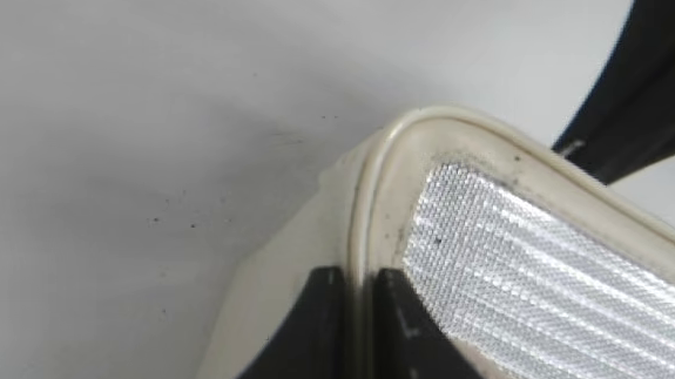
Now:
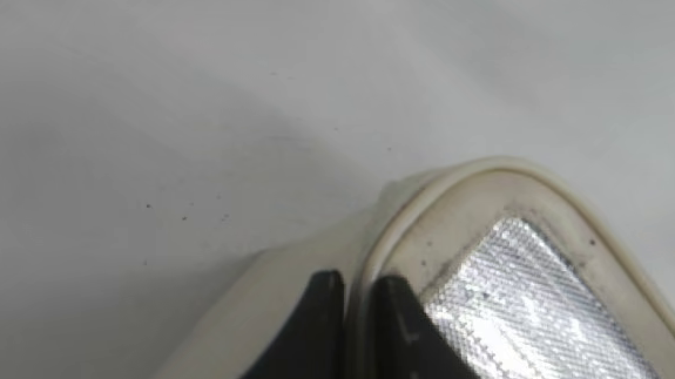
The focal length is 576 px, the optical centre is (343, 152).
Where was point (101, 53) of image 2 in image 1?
[74, 88]
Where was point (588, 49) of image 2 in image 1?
[536, 11]
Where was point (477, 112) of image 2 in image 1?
[438, 86]
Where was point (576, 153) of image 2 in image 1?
[540, 109]
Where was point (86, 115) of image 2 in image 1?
[69, 147]
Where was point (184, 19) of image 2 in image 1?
[147, 44]
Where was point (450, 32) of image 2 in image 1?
[401, 16]
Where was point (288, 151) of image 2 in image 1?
[265, 151]
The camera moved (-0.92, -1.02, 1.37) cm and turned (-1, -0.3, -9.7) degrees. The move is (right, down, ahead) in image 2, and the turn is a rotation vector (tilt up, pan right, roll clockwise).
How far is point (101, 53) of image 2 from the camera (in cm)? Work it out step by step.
Match in image 1: (74, 88)
Lens distortion: small
Without the rotation = (74, 88) rotated by (1, 0.3, 9.7) degrees = (92, 34)
Disparity in y = 34 - 53 = -19 px
Pixels from centre = 34 - 152 = -118 px
Depth = (focal length * move down - pixels from centre * move ahead) / disparity = (576 * (-1.02) - (-118) * 1.37) / (-19) = (-587.52 - (-161.66)) / (-19) = -425.86 / (-19) = 22.4 cm
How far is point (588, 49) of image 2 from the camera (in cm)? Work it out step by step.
Match in image 1: (536, 11)
Lens distortion: small
Without the rotation = (536, 11) rotated by (1, 0.3, 9.7) degrees = (562, 35)
Disparity in x = 562 - 588 = -26 px
Pixels from centre = 562 - 343 = 219 px
Depth = (focal length * move right - pixels from centre * move ahead) / disparity = (576 * (-0.92) - 219 * 1.37) / (-26) = (-529.92 - 300.03) / (-26) = -829.95 / (-26) = 31.9 cm
